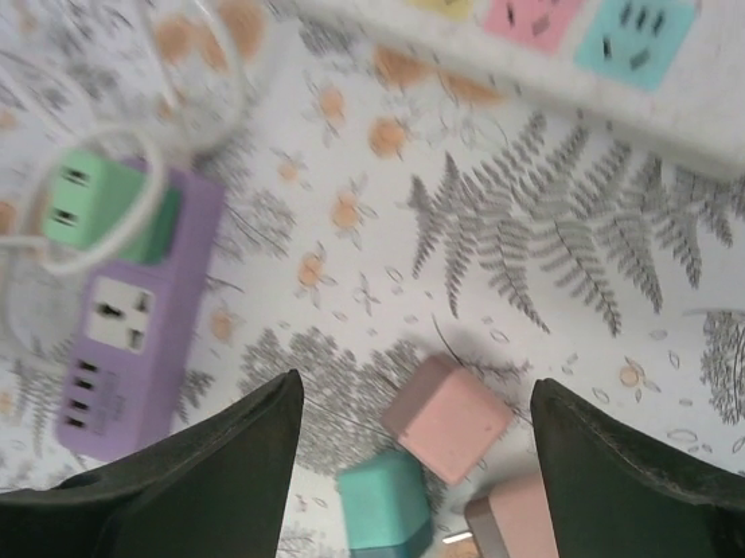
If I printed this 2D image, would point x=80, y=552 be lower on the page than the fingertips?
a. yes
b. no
a. yes
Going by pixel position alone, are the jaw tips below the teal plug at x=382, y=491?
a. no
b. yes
a. no
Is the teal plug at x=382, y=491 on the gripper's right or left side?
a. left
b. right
a. left
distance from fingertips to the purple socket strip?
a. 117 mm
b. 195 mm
b. 195 mm
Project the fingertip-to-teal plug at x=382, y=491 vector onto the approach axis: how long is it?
6 mm.
